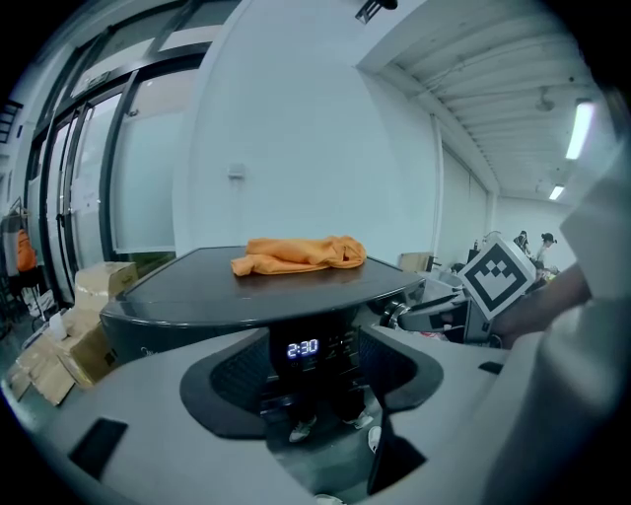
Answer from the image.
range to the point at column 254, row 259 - 0.273 meters
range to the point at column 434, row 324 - 0.157 meters
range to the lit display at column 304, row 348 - 0.172 meters
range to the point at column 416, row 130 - 1.066 meters
